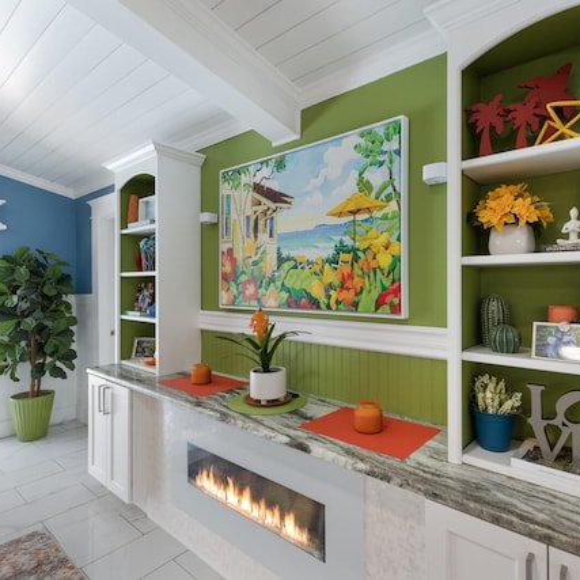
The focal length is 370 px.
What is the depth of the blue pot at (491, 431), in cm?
127.3
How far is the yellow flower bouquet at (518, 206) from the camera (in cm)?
124.5
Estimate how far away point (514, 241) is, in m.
1.25
